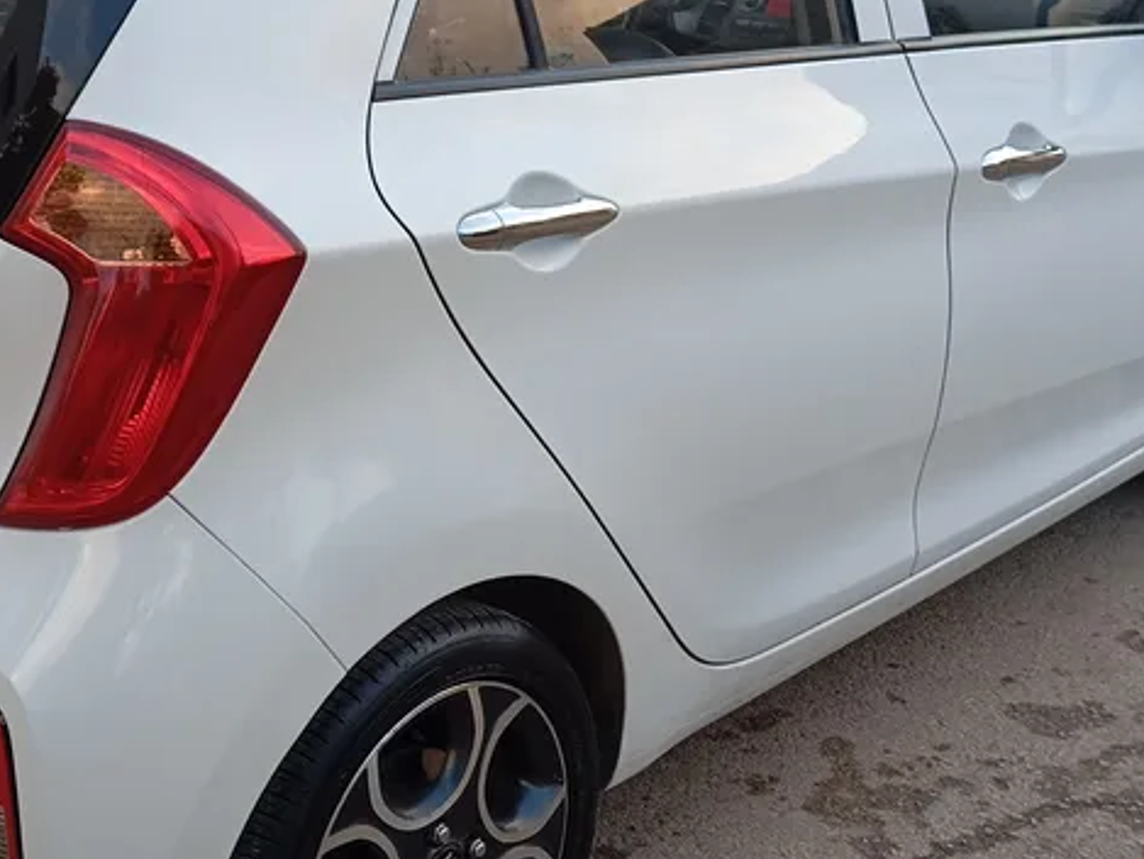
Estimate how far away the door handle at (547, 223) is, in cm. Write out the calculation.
Opposite edges: (455, 230), (617, 216)
Real size ≈ 15.7 cm
Size in the image = sqrt((617 - 455)^2 + (230 - 216)^2) = 163 px
Focal length ≈ 1890 px
Distance from the camera = focal length * real size / size in the image = 1890 * 15.7 / 163 = 182.0 cm
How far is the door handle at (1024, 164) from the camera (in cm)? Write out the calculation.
Opposite edges: (980, 166), (1067, 153)
Real size ≈ 11.7 cm
Size in the image = sqrt((1067 - 980)^2 + (166 - 153)^2) = 88 px
Distance from the camera = focal length * real size / size in the image = 1890 * 11.7 / 88 = 251.3 cm
